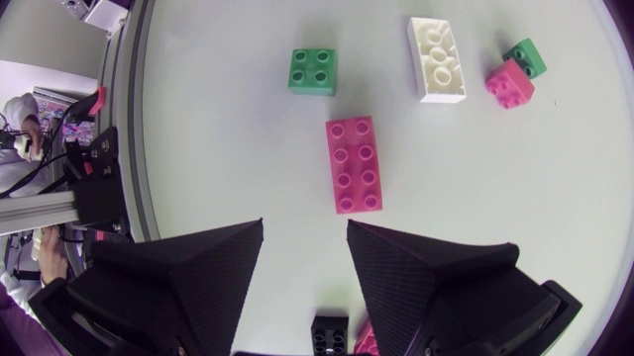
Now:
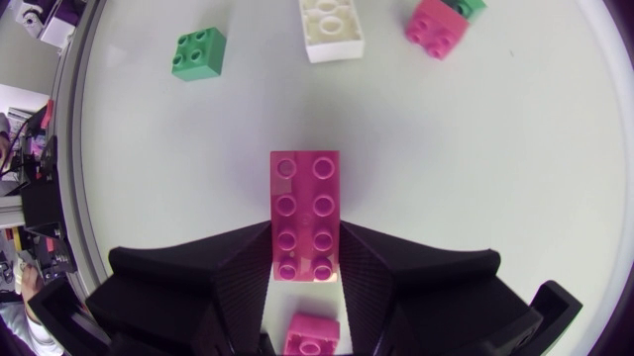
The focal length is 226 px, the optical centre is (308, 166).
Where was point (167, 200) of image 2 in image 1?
[270, 205]
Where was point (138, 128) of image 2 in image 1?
[232, 131]
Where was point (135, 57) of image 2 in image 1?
[219, 54]
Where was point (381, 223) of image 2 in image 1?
[453, 234]
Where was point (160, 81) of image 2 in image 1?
[261, 87]
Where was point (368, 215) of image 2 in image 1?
[446, 227]
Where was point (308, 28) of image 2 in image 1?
[426, 74]
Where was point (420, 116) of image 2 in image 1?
[489, 155]
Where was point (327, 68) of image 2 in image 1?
[429, 107]
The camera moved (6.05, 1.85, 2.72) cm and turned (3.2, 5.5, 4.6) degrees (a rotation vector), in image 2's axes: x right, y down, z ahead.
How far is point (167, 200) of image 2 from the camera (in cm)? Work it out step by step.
Match in image 1: (270, 205)
Lens distortion: too large to triangulate
Estimated depth: about 14.3 cm
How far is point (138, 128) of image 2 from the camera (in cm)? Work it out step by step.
Match in image 1: (232, 131)
Lens distortion: too large to triangulate
Estimated depth: about 14.9 cm
